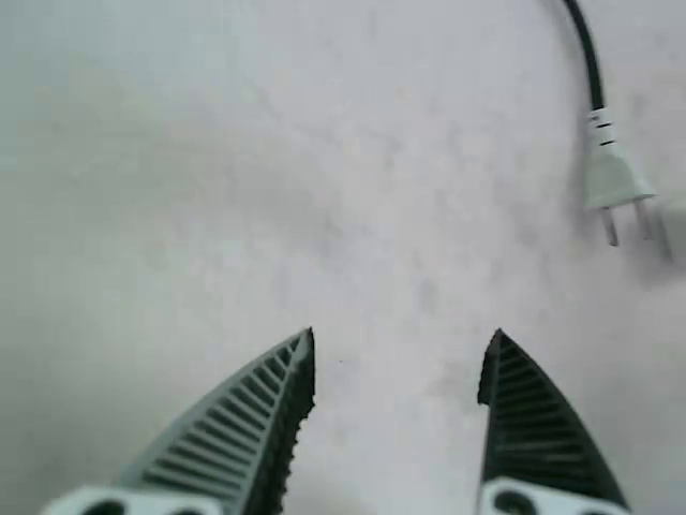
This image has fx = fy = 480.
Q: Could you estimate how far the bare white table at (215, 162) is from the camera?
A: about 8.0 in
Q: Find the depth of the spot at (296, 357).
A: about 4.4 in
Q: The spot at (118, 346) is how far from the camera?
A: about 8.7 in
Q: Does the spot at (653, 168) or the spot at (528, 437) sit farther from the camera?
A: the spot at (653, 168)
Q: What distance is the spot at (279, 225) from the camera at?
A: about 8.2 in
